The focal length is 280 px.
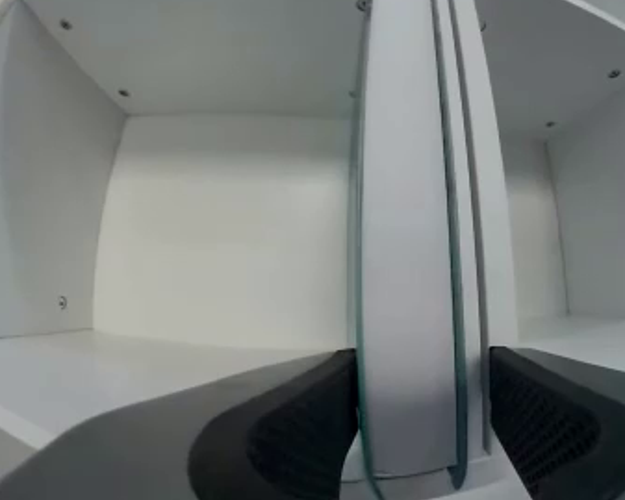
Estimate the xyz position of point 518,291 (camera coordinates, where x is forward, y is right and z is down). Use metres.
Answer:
(0.313, 0.273, 0.067)

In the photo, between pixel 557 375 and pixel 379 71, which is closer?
pixel 557 375

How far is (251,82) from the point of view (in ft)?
1.03

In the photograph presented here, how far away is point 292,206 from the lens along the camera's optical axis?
0.37m

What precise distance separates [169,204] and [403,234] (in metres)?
0.38

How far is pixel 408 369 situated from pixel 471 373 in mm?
32

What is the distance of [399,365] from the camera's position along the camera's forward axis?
8.4 centimetres

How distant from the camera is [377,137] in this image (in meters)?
0.10

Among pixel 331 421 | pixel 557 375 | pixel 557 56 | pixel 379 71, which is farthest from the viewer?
pixel 557 56

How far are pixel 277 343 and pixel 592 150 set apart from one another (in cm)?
48.6

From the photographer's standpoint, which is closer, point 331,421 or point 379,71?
point 331,421

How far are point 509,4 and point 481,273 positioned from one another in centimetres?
22.9

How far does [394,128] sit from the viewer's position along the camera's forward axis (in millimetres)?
101

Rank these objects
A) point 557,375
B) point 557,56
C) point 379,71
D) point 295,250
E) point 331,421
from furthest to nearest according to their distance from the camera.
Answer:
point 295,250
point 557,56
point 379,71
point 331,421
point 557,375

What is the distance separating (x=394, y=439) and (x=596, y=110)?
1.404 feet

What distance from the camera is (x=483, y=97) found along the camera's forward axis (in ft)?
0.35

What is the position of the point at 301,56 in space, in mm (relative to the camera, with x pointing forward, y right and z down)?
(260, -24, -196)

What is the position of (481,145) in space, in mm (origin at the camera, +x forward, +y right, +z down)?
(105, 74, -48)

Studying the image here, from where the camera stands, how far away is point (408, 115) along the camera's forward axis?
3.85 inches

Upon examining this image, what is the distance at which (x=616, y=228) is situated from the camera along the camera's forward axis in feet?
0.66

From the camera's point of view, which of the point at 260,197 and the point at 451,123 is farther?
the point at 260,197

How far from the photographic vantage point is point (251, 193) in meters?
0.38

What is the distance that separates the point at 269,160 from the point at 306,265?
14.7 cm
